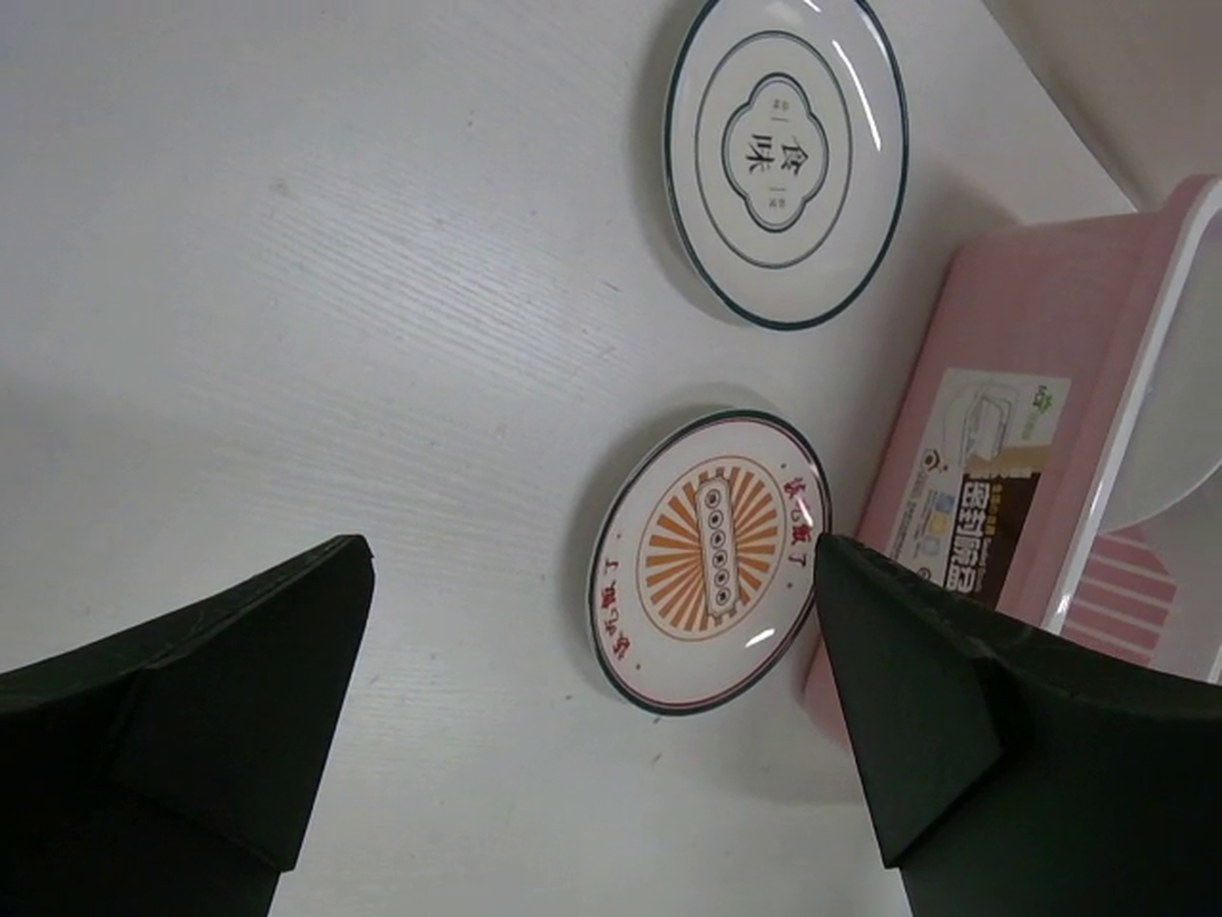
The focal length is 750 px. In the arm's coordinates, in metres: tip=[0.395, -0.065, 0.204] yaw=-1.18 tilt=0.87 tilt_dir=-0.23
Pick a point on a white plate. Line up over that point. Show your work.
White plate: at (787, 113)
Going straight down, the gripper lands at: (339, 429)
Gap right in the picture ≈ 0.239 m
Gap up in the picture ≈ 0.145 m
Picture right, in the arm's axes = (cos(yaw), sin(yaw)) = (cos(-1.18), sin(-1.18)) = (0.381, -0.925)
Picture up, in the arm's axes = (-sin(yaw), cos(yaw)) = (0.925, 0.381)
Move = gap right · picture right + gap up · picture up = 0.239 · (0.381, -0.925) + 0.145 · (0.925, 0.381) = (0.225, -0.166) m
Goal = tip + move = (0.395, -0.065) + (0.225, -0.166) = (0.620, -0.231) m
Length of the move = √(0.225² + (-0.166)²) = 0.280 m
Lined up already (within 0.02 m)? 0.280 ≥ 0.02, so no
